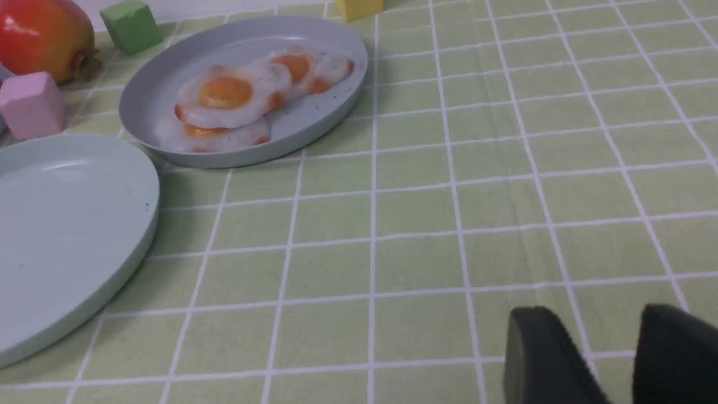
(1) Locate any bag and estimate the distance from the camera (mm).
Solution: This photo doesn't show any bag.
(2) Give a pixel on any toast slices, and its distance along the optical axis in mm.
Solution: This photo doesn't show any toast slices.
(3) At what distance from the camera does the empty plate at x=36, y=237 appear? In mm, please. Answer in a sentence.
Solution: That's 361mm.
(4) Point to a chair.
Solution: I can't see the chair here.
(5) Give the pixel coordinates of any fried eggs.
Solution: x=225, y=93
